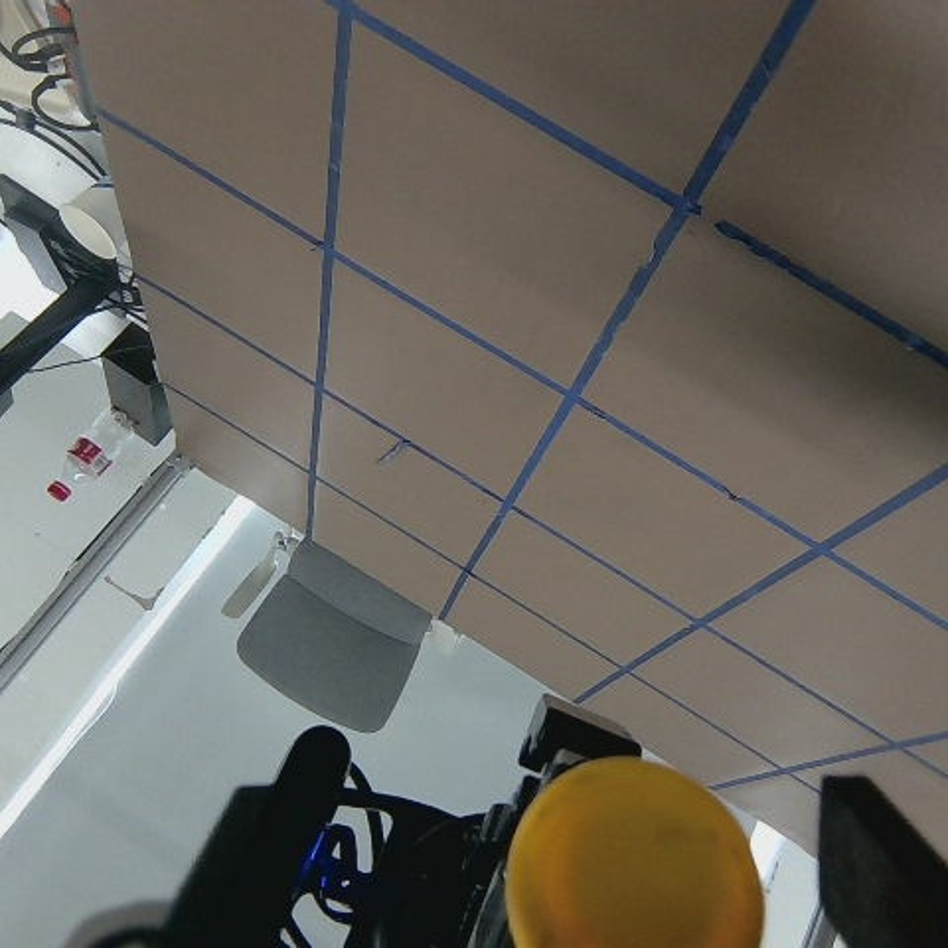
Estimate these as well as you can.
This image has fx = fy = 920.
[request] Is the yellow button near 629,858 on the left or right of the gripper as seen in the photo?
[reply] right
